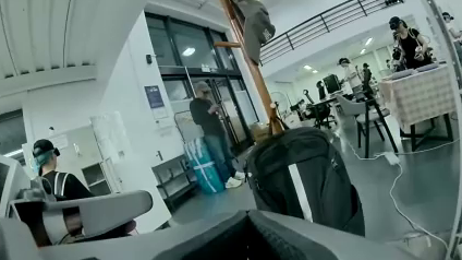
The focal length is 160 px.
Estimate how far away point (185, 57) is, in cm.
400.6
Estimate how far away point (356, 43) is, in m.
4.339
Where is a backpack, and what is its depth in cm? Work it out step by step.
Position in the image: (305, 174)
Endpoints: (246, 158), (353, 186)
Size in the image = √((353 - 246)² + (186 - 158)²) = 111 px
Physical size ≈ 29.3 cm
Distance from the camera = focal length × physical size / size in the image = 160 × 29.3 / 111 = 42.2 cm
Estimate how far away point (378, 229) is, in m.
0.748
